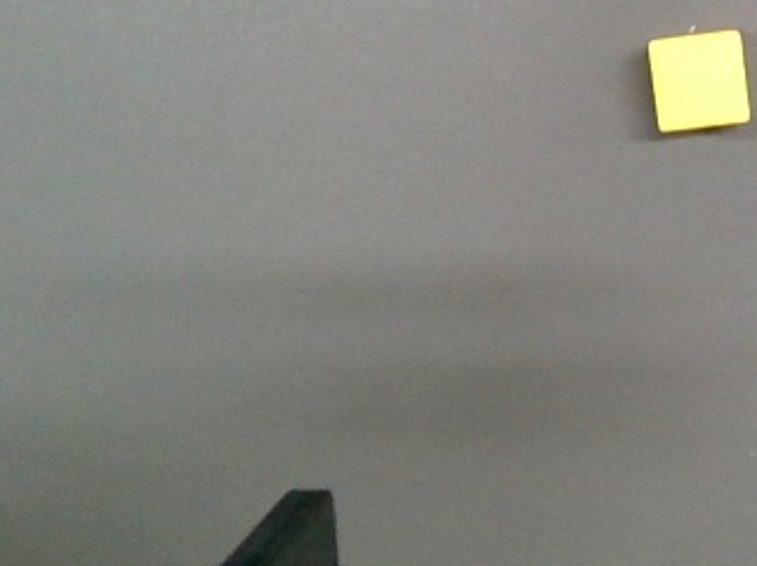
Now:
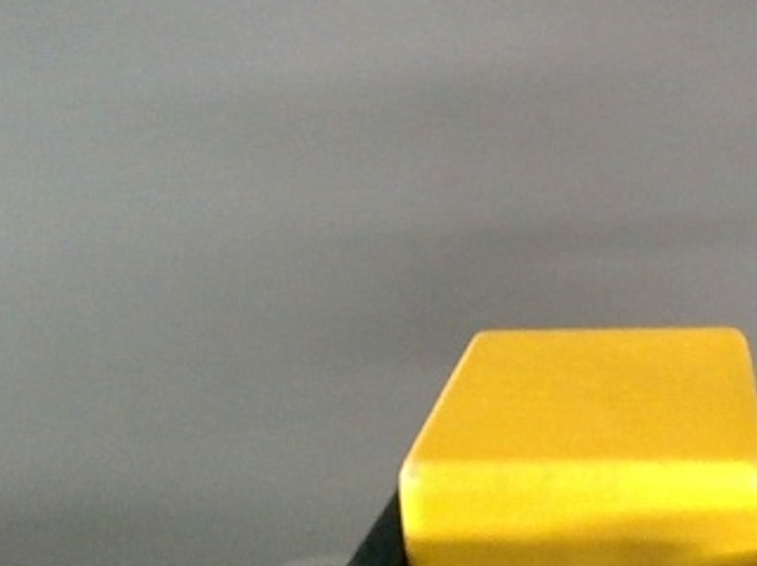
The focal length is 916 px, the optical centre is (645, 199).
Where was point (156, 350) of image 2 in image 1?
[22, 153]
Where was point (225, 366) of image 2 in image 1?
[70, 168]
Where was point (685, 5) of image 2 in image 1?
out of view
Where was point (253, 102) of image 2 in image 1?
out of view
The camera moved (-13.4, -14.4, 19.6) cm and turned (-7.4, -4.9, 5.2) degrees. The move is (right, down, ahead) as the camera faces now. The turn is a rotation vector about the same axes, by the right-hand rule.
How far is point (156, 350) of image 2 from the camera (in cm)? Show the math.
Match in image 1: (22, 153)
Lens distortion: too large to triangulate
Depth ≈ 42.4 cm
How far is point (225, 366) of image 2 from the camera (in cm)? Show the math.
Match in image 1: (70, 168)
Lens distortion: small
Corrected for the turn = (70, 168) rotated by (7.4, 4.9, -5.2) degrees = (164, 100)
Disparity in y = 100 - 366 = -266 px
Pixels from centre = 100 - 199 = -99 px
Depth = (focal length × move down - pixels from centre × move ahead) / disparity = (916 × (-14.4) - (-99) × 19.6) / (-266) = (-13190.4 - (-1940.4)) / (-266) = -11250 / (-266) = 42.3 cm
